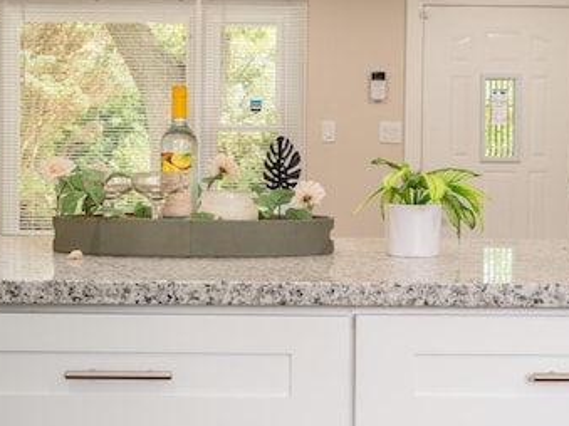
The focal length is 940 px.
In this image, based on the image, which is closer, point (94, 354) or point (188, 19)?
point (94, 354)

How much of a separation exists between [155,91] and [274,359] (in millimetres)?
4401

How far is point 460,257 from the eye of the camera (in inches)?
65.0

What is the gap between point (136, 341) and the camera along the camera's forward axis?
4.13 ft

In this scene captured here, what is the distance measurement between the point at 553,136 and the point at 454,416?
4507mm

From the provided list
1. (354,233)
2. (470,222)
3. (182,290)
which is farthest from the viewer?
(354,233)

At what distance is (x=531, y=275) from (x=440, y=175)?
339 mm

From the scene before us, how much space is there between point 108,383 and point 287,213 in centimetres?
56

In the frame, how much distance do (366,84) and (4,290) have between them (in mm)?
4348

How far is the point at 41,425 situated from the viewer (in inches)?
49.5

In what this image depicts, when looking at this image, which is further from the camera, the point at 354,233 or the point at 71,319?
the point at 354,233

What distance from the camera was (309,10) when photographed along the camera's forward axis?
5408 millimetres

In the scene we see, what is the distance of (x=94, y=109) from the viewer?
18.0ft

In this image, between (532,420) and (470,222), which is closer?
(532,420)

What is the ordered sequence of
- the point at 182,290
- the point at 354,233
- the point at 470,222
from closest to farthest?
the point at 182,290 → the point at 470,222 → the point at 354,233

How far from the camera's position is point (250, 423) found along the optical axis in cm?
126

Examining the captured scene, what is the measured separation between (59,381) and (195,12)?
441 cm

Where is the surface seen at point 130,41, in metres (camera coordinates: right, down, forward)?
(-0.91, -1.01, 5.48)

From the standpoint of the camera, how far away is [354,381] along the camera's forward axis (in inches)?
49.7

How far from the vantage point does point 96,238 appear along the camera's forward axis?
1614 mm

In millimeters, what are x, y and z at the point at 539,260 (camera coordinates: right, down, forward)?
(431, 81, 1598)

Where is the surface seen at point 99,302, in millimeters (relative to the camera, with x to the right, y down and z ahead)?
(-247, 120, 1254)

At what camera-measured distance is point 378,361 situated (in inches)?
49.7
